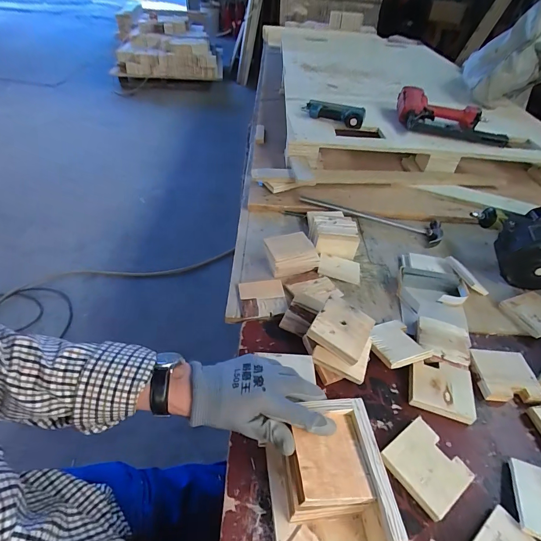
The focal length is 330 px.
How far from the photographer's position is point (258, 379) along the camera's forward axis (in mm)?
377

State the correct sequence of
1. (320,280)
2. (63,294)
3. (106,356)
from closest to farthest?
(106,356) → (320,280) → (63,294)

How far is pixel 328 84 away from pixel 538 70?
0.762 meters

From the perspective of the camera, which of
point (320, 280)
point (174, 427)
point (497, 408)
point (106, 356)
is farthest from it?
point (174, 427)

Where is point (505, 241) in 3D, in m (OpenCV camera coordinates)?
(0.503, -0.062, 0.709)

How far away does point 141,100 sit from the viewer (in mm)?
2383

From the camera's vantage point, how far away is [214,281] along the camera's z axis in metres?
1.396

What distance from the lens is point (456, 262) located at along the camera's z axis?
27.70 inches

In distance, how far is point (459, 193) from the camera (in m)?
0.920

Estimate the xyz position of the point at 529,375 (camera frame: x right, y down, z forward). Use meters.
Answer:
(0.421, 0.171, 0.538)

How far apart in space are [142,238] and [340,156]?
1.306 metres

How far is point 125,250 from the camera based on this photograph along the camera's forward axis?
5.957 feet

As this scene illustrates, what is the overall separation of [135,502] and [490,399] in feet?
1.818

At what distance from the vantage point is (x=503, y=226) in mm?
733

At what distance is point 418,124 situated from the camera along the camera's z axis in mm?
1027

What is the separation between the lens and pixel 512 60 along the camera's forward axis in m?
1.178

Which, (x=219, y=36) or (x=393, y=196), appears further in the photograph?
(x=219, y=36)

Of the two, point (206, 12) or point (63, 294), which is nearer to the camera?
point (63, 294)

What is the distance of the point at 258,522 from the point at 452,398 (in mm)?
325

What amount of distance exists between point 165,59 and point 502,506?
261.0 centimetres

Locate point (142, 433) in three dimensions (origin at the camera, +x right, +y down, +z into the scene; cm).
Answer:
(-39.5, 50.2, 101.9)

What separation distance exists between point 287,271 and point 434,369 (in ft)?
1.031

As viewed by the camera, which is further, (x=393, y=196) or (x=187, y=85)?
(x=187, y=85)
